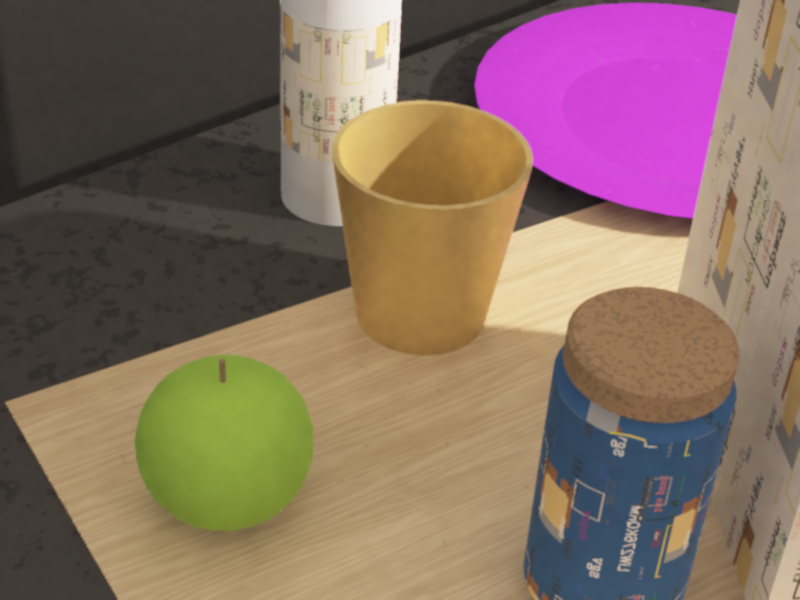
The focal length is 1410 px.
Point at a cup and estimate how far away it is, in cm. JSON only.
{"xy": [422, 248], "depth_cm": 61.7}
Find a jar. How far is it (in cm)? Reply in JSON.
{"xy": [630, 447], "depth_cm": 47.4}
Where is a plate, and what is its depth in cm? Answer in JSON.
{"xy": [615, 97], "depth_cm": 86.1}
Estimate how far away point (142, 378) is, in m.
0.646
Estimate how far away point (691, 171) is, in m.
0.799
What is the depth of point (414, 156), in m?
0.681
